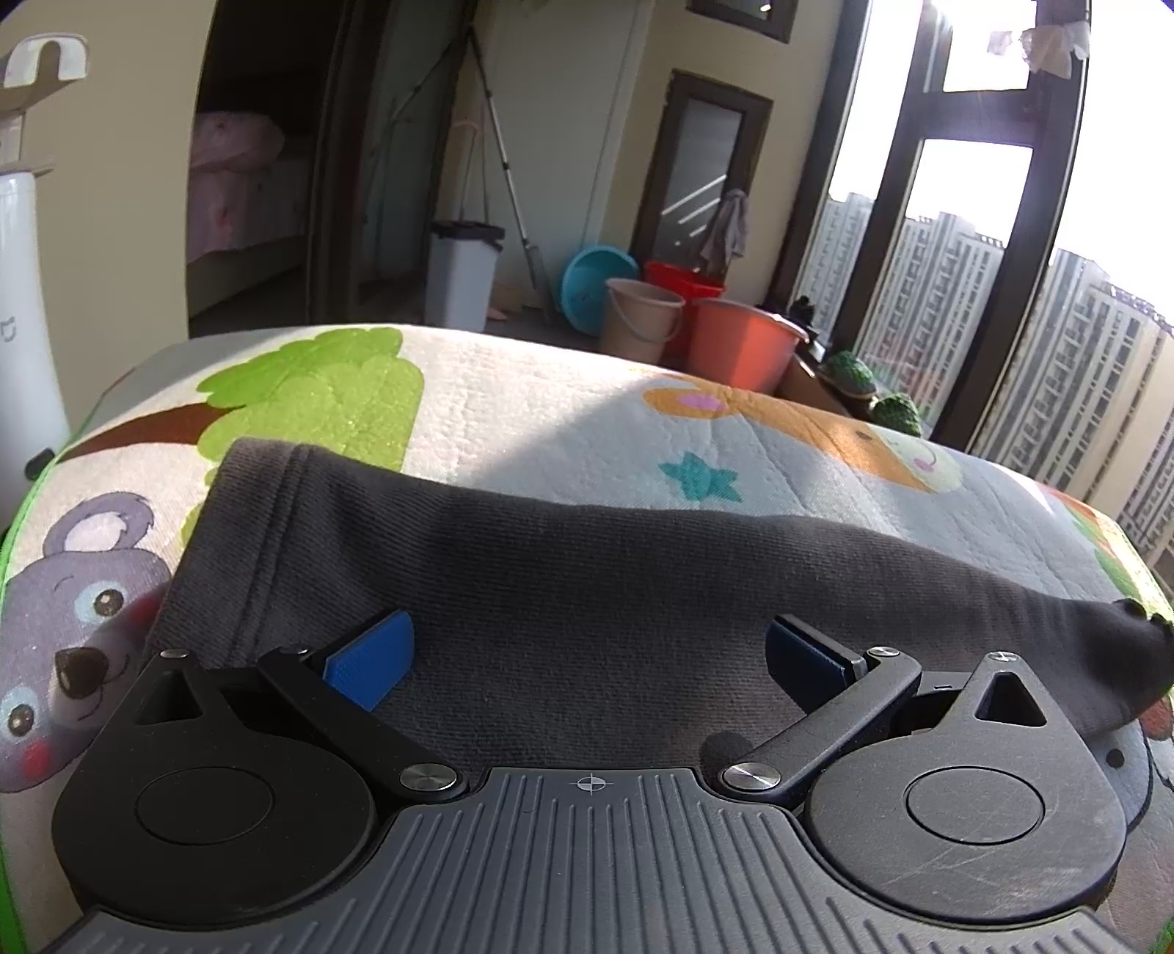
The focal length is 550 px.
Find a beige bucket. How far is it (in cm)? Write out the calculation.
Location: (642, 319)
Edge pixels: (605, 312), (676, 331)
Apparent span = √((676 - 605)² + (331 - 312)²) = 73 px
Real span ≈ 25.1 cm
Distance = focal length × real span / apparent span = 550 × 25.1 / 73 = 189.1 cm
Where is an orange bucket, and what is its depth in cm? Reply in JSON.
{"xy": [743, 346], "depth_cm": 164.0}
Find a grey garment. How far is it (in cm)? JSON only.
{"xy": [723, 246], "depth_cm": 207.9}
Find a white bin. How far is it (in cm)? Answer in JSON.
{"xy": [462, 263], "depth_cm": 164.7}
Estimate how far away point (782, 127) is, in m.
1.818
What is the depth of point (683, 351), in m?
1.916
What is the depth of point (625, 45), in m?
1.630
